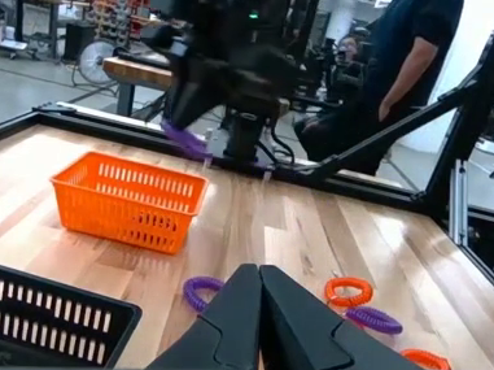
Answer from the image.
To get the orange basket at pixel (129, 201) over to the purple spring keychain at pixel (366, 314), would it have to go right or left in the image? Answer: right
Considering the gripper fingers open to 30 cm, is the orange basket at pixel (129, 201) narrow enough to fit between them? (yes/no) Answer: yes
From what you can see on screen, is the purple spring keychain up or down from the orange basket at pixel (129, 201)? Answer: down
